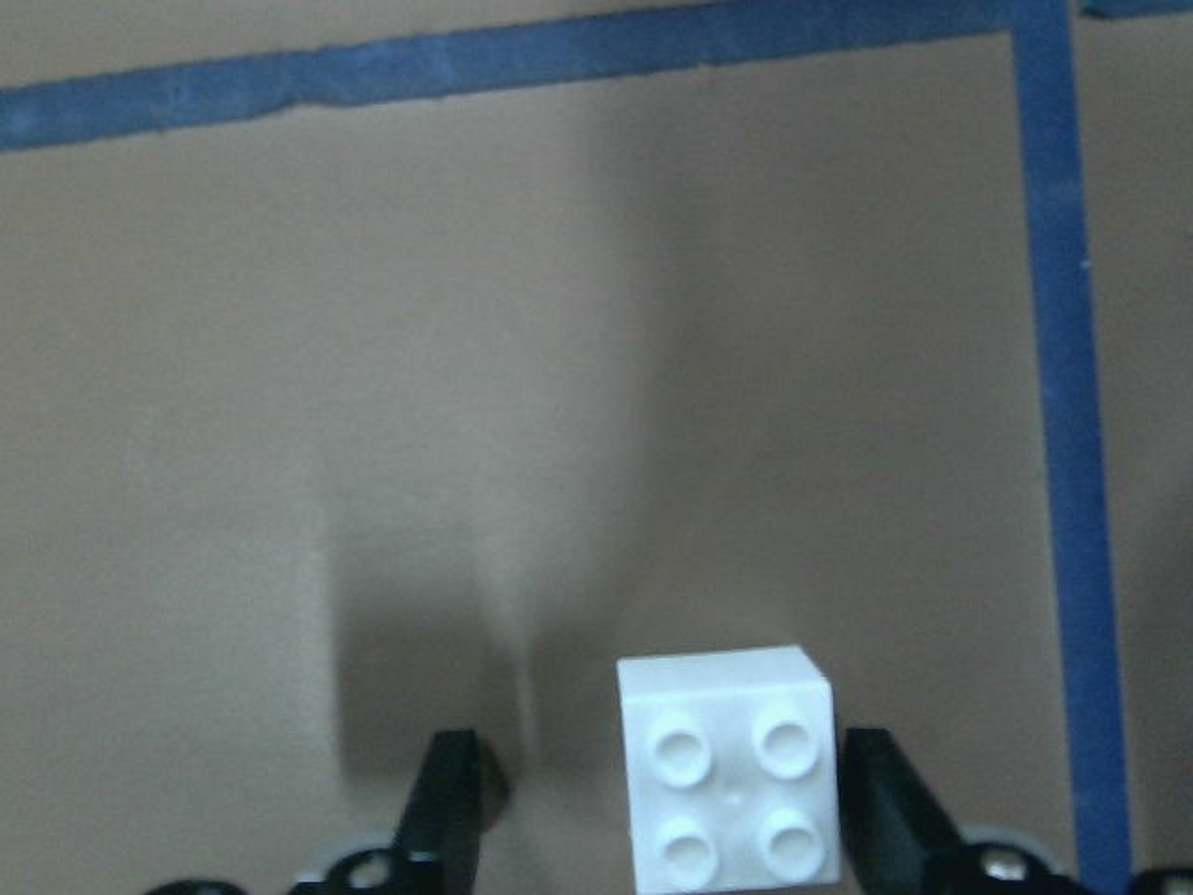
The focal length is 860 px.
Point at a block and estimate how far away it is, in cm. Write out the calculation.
Location: (731, 754)
Edge pixels: (627, 778), (834, 763)
Apparent size = √((834 - 627)² + (778 - 763)²) = 208 px
True size ≈ 3.3 cm
Distance = focal length × true size / apparent size = 860 × 3.3 / 208 = 13.6 cm
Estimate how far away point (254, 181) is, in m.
0.150
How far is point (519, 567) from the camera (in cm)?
15.6
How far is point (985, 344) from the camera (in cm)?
15.3
